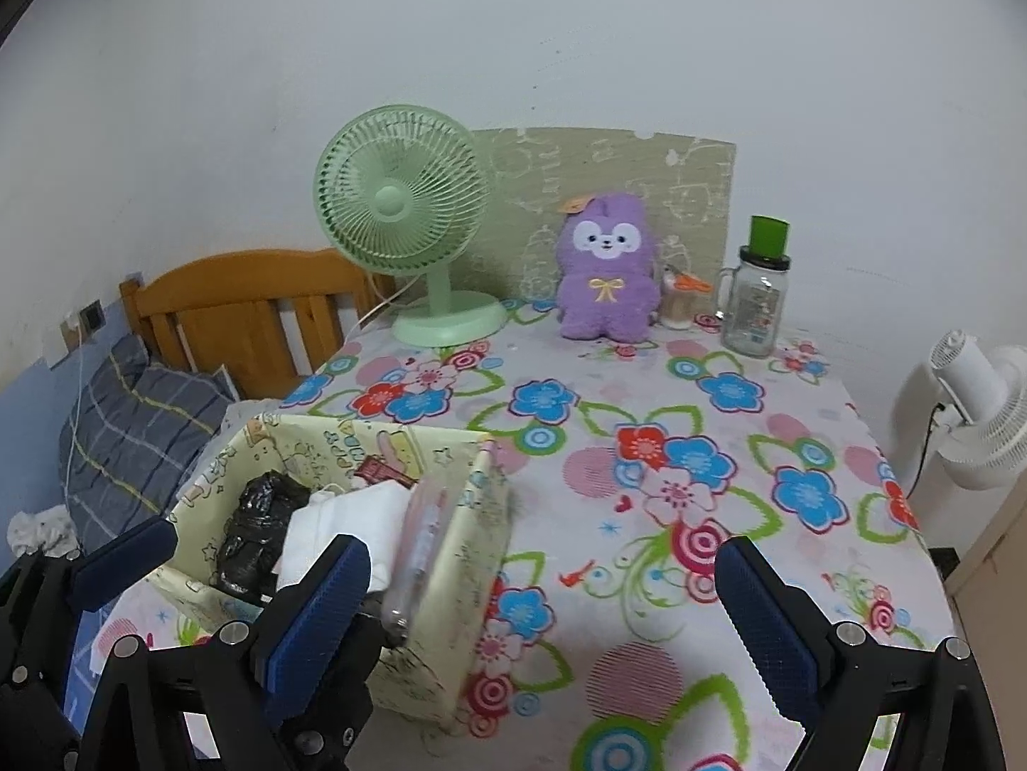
<question>If a cursor moved straight across the picture from left to right, would it pass the purple plush toy before the green desk fan?</question>
<answer>no</answer>
<question>If this photo were printed on clear film and viewed from the back, would the purple plush toy be on the right or left of the green lid?</question>
<answer>right</answer>
<question>After exchanging the two side halves of this picture, would the left half contain the part of the folded white cloth seen at [346, 520]?</question>
<answer>no</answer>
